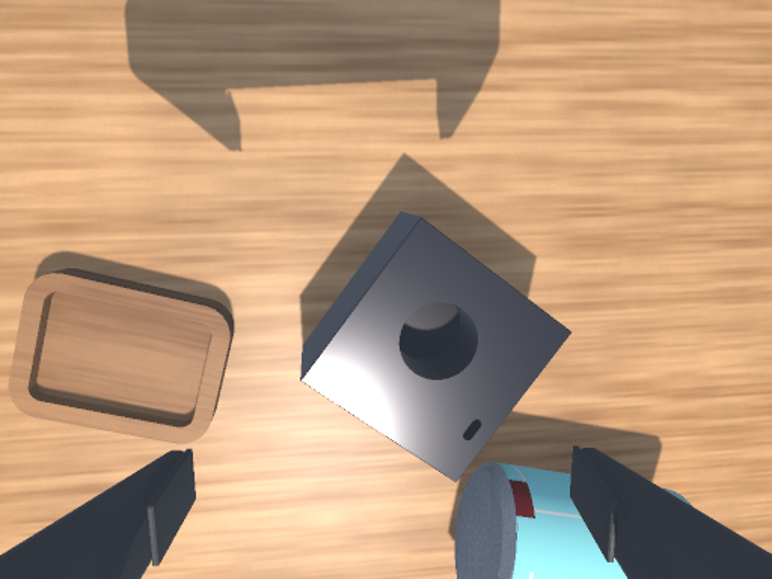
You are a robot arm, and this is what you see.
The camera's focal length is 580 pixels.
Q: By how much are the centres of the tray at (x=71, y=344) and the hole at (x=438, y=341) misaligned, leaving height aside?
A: 14.5 centimeters
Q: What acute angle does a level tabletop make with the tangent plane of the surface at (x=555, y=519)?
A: 49°
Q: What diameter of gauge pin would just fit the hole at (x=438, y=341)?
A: 3.5 centimeters
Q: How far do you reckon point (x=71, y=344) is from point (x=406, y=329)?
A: 16.1 centimeters
